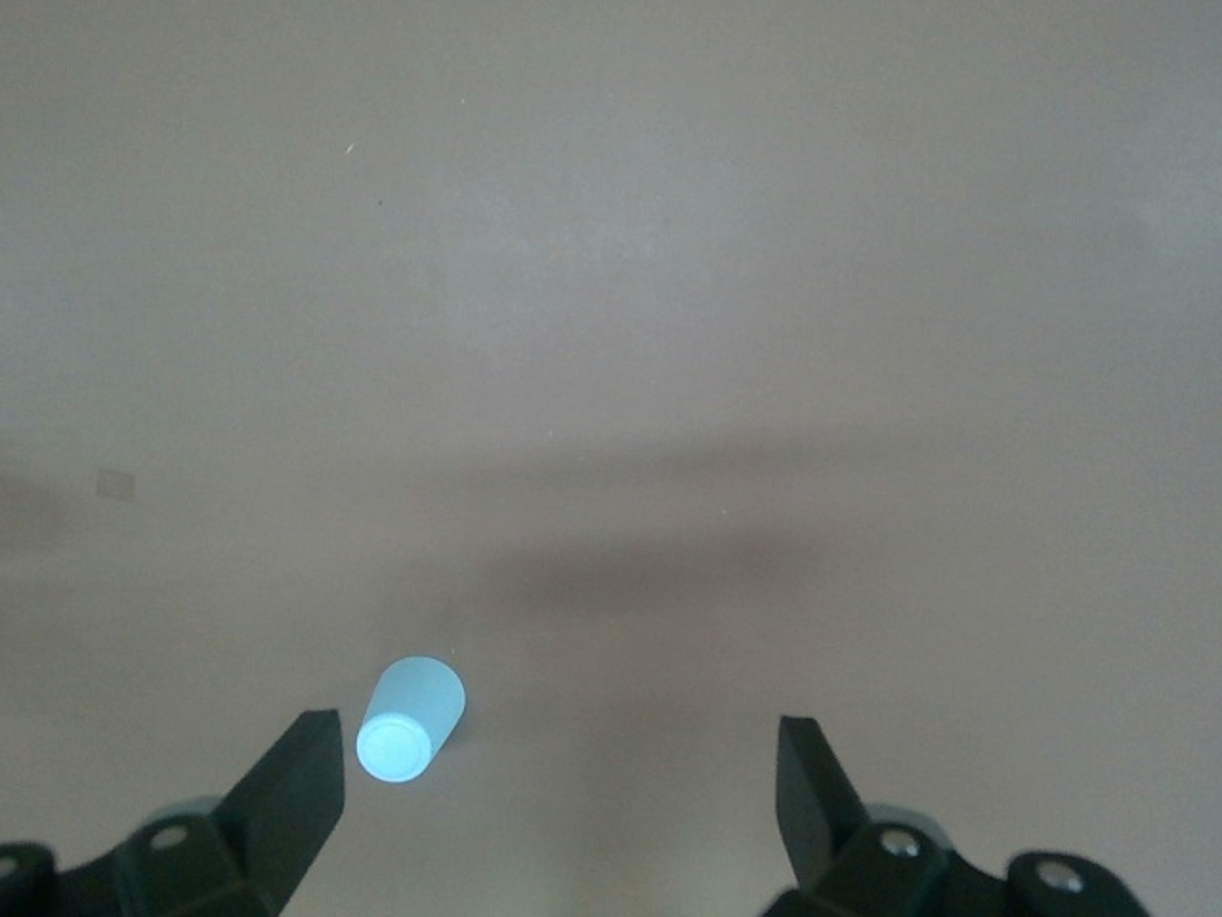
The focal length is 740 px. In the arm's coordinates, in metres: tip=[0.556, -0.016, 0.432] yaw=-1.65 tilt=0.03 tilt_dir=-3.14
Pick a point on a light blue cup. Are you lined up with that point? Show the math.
Light blue cup: pixel (411, 719)
Where the gripper would land: (595, 456)
Offset right in the image ~ -0.138 m
Offset up in the image ~ -0.184 m
Image right, in the arm's axes = (cos(yaw), sin(yaw)) = (cos(-1.65), sin(-1.65)) = (-0.079, -0.997)
Image up, in the arm's axes = (-sin(yaw), cos(yaw)) = (0.997, -0.079)
Move = offset right * image right + offset up * image up = -0.138 * (-0.079, -0.997) + (-0.184) * (0.997, -0.079) = (-0.173, 0.152) m
Target = tip + move = (0.556, -0.016) + (-0.173, 0.152) = (0.383, 0.136) m
Length of the move = sqrt((-0.173)**2 + 0.152**2) = 0.230 m
Lined up (within 0.02 m)? 0.230 >= 0.02, so no
